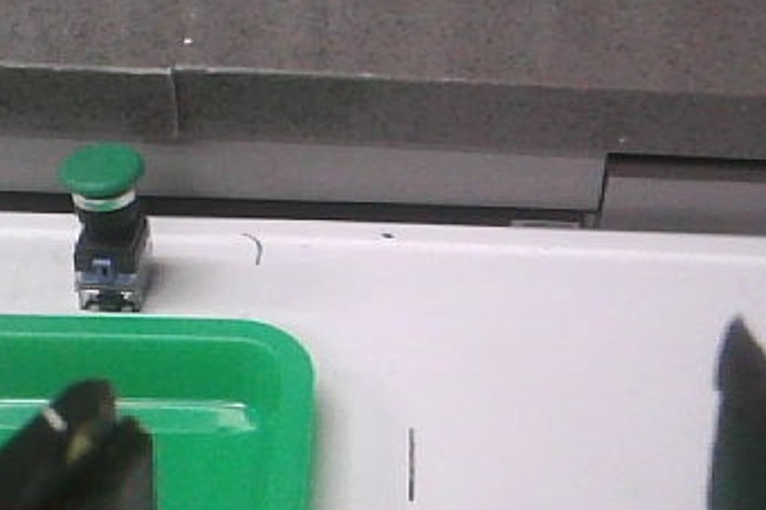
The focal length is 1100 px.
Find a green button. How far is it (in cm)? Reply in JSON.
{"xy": [102, 169], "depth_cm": 51.0}
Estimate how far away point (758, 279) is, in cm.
57.8
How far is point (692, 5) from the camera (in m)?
0.638
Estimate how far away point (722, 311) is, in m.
0.557
